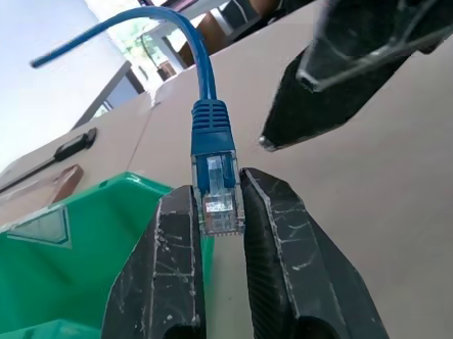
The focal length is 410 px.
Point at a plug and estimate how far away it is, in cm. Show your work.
Pixel: (217, 190)
Edges: (193, 170), (236, 164)
Size in pixels = √((236 − 193)² + (170 − 164)²) = 43 px
Physical size ≈ 1.0 cm
Distance = focal length × physical size / size in pixels = 410 × 1.0 / 43 = 9.5 cm
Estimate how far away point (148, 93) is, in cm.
67.6
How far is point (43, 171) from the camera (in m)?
0.67
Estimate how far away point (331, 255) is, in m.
0.07
